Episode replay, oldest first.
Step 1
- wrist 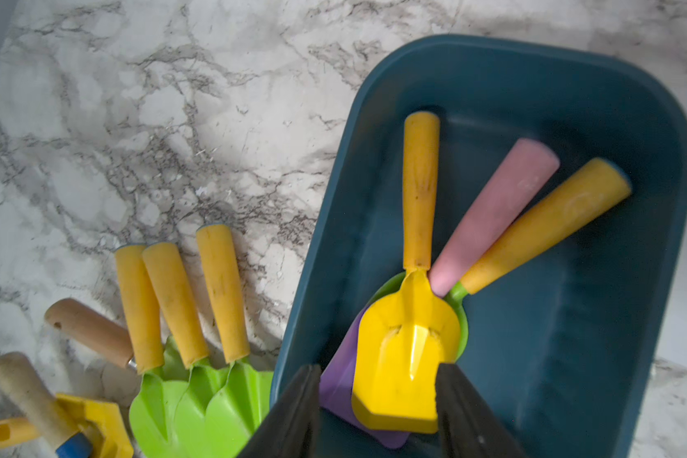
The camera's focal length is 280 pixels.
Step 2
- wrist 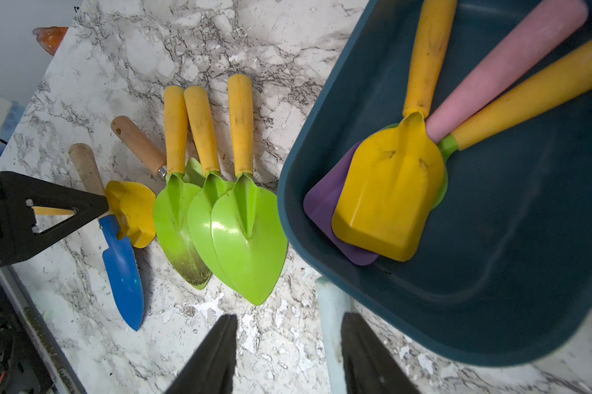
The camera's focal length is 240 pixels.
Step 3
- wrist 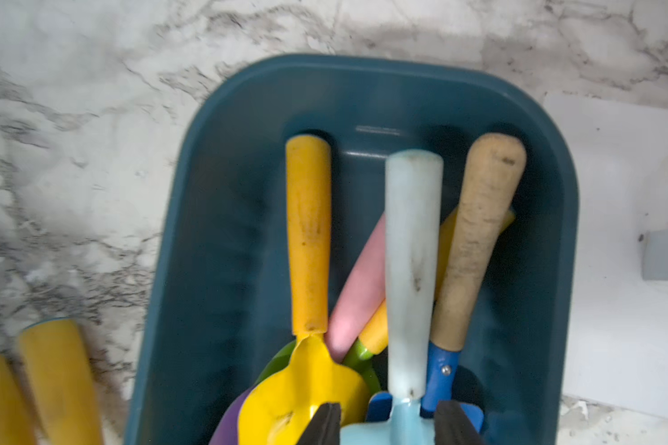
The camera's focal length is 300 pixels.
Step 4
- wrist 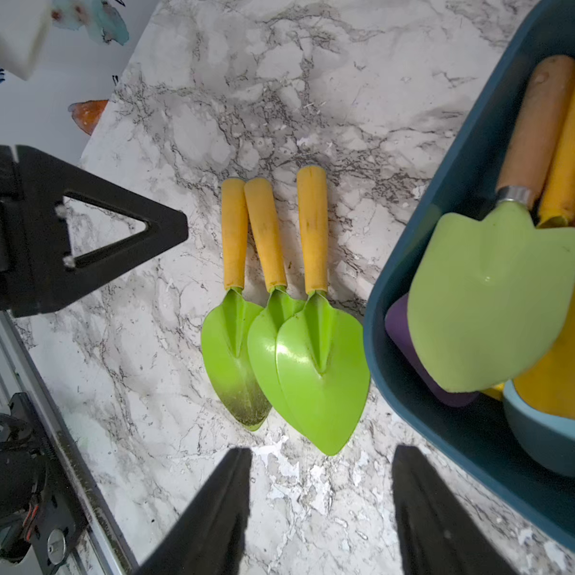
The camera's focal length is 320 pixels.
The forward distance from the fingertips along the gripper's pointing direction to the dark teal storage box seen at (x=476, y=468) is 3.4 cm.
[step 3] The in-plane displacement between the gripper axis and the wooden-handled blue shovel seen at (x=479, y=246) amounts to 4.1 cm right and 3.3 cm up.
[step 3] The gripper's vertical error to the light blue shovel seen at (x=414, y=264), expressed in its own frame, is 2.7 cm up.
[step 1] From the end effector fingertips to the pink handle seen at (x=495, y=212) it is 11.1 cm.
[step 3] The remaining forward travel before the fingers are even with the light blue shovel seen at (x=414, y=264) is 4.9 cm.
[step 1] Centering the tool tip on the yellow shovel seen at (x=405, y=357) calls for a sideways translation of 2.0 cm right.
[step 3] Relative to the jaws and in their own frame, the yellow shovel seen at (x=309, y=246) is 3.7 cm left, 2.2 cm up and 7.5 cm forward.
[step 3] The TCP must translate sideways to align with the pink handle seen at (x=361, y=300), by 1.0 cm left.
